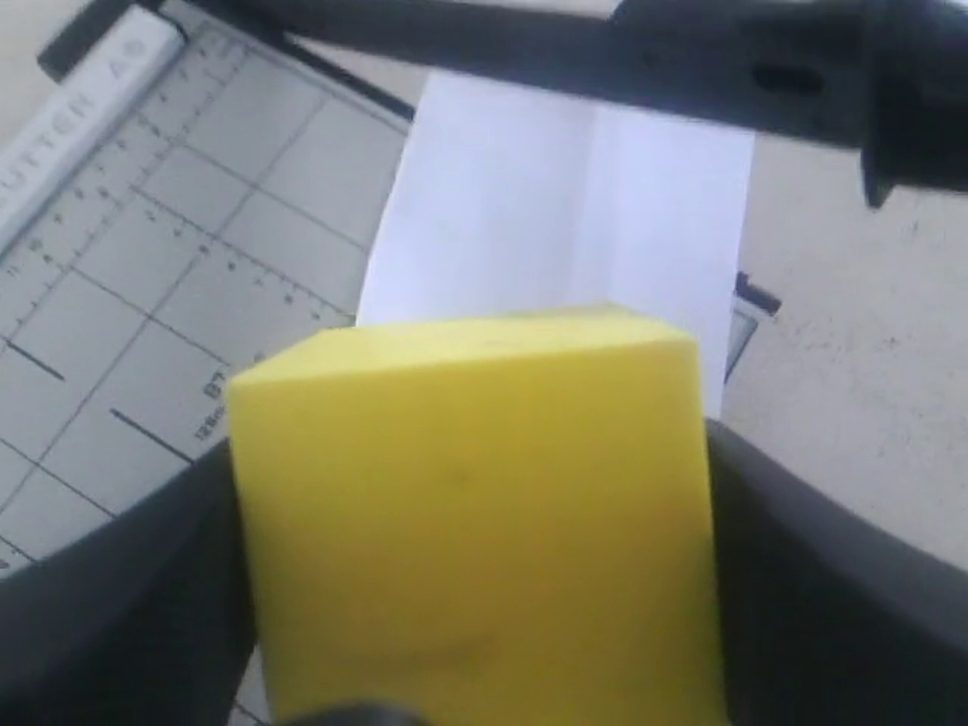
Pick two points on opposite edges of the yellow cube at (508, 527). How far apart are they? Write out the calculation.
True span ≈ 6.3 cm
Endpoints: (248, 548), (710, 512)
Span in the image = √((710 - 248)² + (548 - 512)²) = 463 px
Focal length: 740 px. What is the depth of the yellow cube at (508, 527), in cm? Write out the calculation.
Depth = focal length · true span / span in the image = 740 · 6.3 / 463 = 10.1 cm
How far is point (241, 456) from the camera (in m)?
0.100
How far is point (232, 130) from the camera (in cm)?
23.7
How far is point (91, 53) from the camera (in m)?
0.237
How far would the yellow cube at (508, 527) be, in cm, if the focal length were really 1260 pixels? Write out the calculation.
Depth = focal length · true span / span in the image = 1260 · 6.3 / 463 = 17.1 cm
